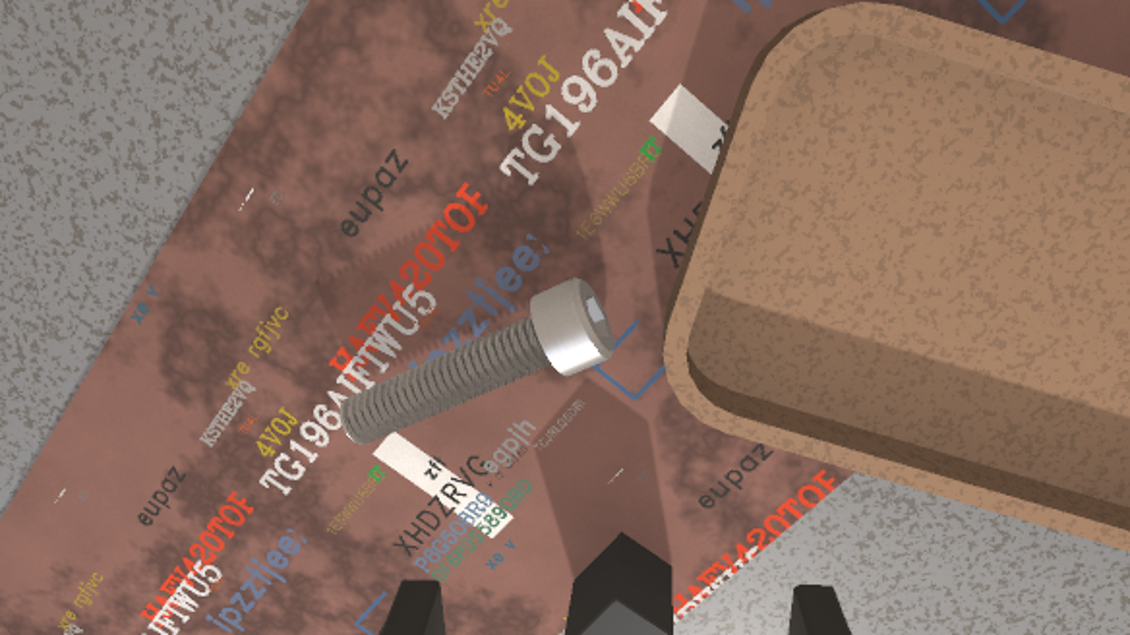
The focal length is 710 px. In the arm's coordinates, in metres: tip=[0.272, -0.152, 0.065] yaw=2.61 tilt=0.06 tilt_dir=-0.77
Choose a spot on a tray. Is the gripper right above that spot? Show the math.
Tray: at (968, 277)
Spot straight below the gripper: (640, 338)
Gap right in the image ≈ 0.114 m
Gap up in the image ≈ 0.027 m
Image right, in the arm's axes = (cos(yaw), sin(yaw)) = (cos(2.61), sin(2.61)) = (-0.862, 0.507)
Image up, in the arm's axes = (-sin(yaw), cos(yaw)) = (-0.507, -0.862)
Move = gap right × image right + gap up × image up = 0.114 × (-0.862, 0.507) + 0.027 × (-0.507, -0.862) = (-0.112, 0.035) m
Goal = tip + move = (0.272, -0.152) + (-0.112, 0.035) = (0.160, -0.117) m
Length of the move = √((-0.112)² + 0.035²) = 0.117 m
Lined up (within 0.02 m)? 0.117 ≥ 0.02, so no
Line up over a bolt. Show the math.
Bolt: at (488, 362)
Spot straight below the gripper: (640, 338)
Gap right in the image ≈ -0.052 m
Gap up in the image ≈ -0.002 m
Image right, in the arm's axes = (cos(yaw), sin(yaw)) = (cos(2.61), sin(2.61)) = (-0.862, 0.507)
Image up, in the arm's axes = (-sin(yaw), cos(yaw)) = (-0.507, -0.862)
Move = gap right × image right + gap up × image up = -0.052 × (-0.862, 0.507) + (-0.002) × (-0.507, -0.862) = (0.046, -0.025) m
Goal = tip + move = (0.272, -0.152) + (0.046, -0.025) = (0.318, -0.177) m
Length of the move = √(0.046² + (-0.025)²) = 0.052 m
Lined up before moving (within 0.02 m)? 0.052 ≥ 0.02, so no
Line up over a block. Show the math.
Block: at (620, 608)
Spot straight below the gripper: (640, 338)
Gap right in the image ≈ -0.004 m
Gap up in the image ≈ -0.093 m
Image right, in the arm's axes = (cos(yaw), sin(yaw)) = (cos(2.61), sin(2.61)) = (-0.862, 0.507)
Image up, in the arm's axes = (-sin(yaw), cos(yaw)) = (-0.507, -0.862)
Move = gap right × image right + gap up × image up = -0.004 × (-0.862, 0.507) + (-0.093) × (-0.507, -0.862) = (0.051, 0.078) m
Goal = tip + move = (0.272, -0.152) + (0.051, 0.078) = (0.323, -0.074) m
Length of the move = √(0.051² + 0.078²) = 0.093 m
Lined up before moving (within 0.02 m)? 0.093 ≥ 0.02, so no
